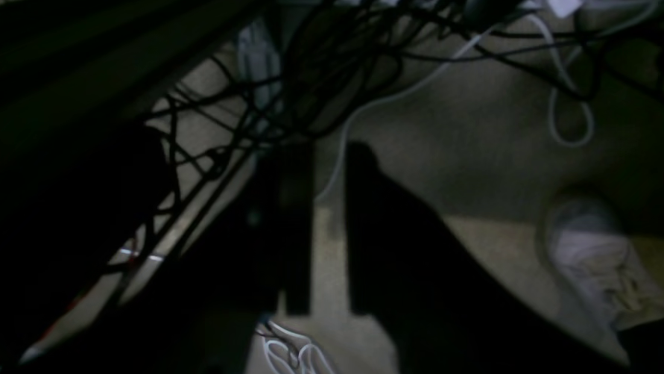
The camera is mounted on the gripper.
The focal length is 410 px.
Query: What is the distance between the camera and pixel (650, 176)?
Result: 31.5 inches
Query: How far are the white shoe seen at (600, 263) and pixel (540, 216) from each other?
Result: 5.5 inches
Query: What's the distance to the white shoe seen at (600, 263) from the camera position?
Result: 31.2 inches
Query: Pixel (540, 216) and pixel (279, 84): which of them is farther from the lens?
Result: pixel (540, 216)
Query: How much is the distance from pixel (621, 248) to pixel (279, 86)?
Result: 28.2 inches
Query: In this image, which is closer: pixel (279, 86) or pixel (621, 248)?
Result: pixel (279, 86)
